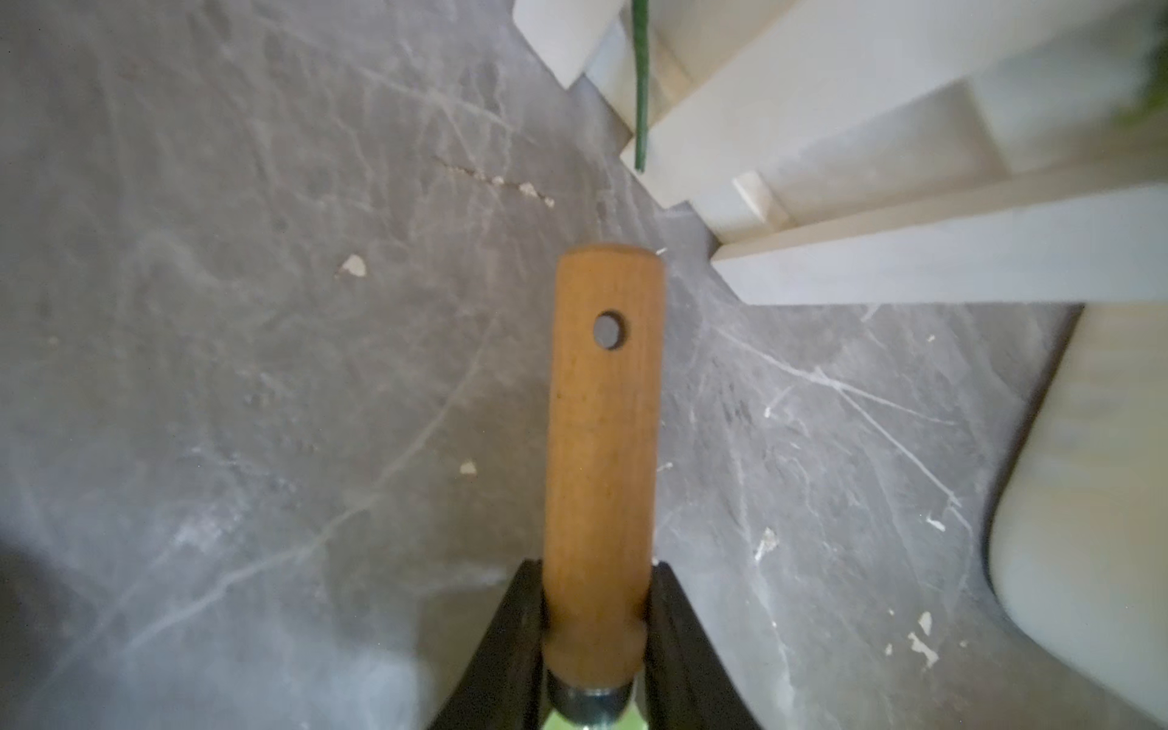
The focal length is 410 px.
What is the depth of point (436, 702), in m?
0.10
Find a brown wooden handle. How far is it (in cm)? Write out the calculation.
Location: (610, 280)
Endpoints: (547, 464), (655, 469)
Apparent size = √((655 − 547)² + (469 − 464)²) = 108 px
True size ≈ 2.1 cm
Distance from the camera = focal length × true size ÷ apparent size = 410 × 2.1 ÷ 108 = 8.0 cm
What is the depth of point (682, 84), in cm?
8.3
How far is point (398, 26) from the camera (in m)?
0.09
